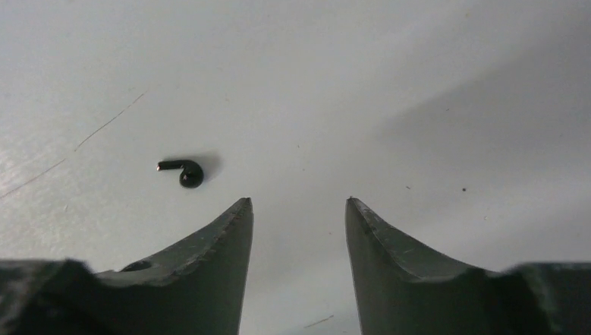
Input: From the camera's point of view, which is nearer: pixel (398, 58) or pixel (399, 311)?
Output: pixel (399, 311)
Input: Please compare pixel (259, 287) and pixel (109, 105) and say which is nearer to the camera.
Output: pixel (109, 105)
Input: Could you estimate how far pixel (312, 228) is from the camera in metres?
Output: 0.229m
